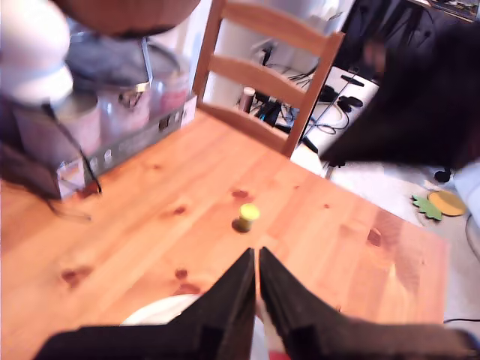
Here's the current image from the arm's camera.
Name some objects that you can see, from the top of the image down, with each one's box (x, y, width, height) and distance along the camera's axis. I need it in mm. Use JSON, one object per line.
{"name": "wooden chair", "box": [193, 0, 151, 158], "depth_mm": 830}
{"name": "white rounded device", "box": [0, 0, 73, 105], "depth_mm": 362}
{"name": "glass jar", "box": [149, 43, 41, 73], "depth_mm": 572}
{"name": "yellow round object", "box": [428, 190, 39, 26], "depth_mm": 2001}
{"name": "green leaf-shaped object", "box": [412, 195, 30, 25], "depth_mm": 1915}
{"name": "yellow round object", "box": [240, 203, 20, 18], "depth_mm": 499}
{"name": "small yellow cylinder", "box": [237, 203, 23, 29], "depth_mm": 498}
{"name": "white plate", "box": [122, 294, 146, 66], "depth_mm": 376}

